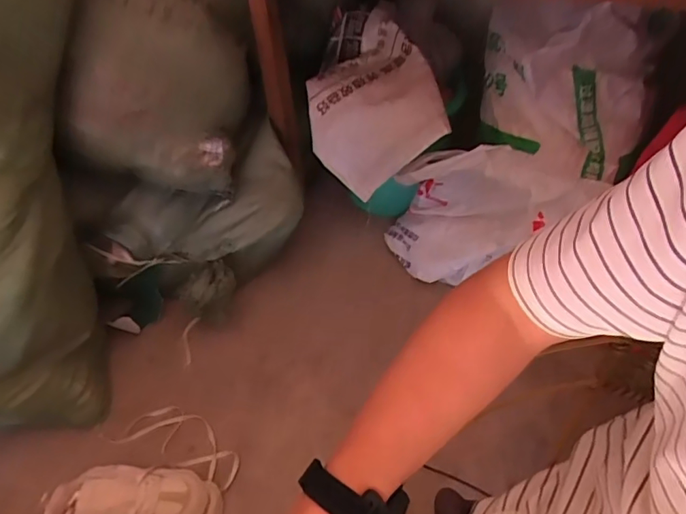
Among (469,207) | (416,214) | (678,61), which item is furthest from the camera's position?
(416,214)

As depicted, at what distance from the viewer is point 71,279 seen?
1.03 meters

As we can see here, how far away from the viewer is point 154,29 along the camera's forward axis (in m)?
0.98

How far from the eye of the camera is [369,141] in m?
1.18

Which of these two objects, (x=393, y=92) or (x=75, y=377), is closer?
(x=75, y=377)

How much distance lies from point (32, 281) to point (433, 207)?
0.84m

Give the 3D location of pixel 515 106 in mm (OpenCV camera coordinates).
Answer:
(328, -286, 1023)

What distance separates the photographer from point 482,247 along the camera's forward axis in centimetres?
109.9

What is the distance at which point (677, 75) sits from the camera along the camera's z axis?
93.2cm

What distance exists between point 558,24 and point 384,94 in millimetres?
428

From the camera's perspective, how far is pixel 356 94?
1.23 m

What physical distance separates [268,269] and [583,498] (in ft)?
3.10

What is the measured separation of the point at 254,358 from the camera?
1.29 metres

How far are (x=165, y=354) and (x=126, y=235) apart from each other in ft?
0.92

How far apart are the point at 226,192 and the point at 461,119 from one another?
534mm

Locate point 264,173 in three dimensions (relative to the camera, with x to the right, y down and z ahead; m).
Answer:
(-0.182, -0.194, 1.243)

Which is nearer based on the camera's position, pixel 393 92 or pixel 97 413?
pixel 97 413

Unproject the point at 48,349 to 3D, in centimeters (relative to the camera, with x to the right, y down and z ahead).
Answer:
(-53.1, 16.8, 95.6)

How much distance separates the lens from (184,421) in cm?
103.7

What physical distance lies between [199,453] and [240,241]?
1.490 ft

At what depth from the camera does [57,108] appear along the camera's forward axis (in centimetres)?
91.3

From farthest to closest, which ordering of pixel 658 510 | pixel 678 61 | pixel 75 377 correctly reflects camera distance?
pixel 75 377
pixel 678 61
pixel 658 510

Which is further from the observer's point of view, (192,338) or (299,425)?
(192,338)
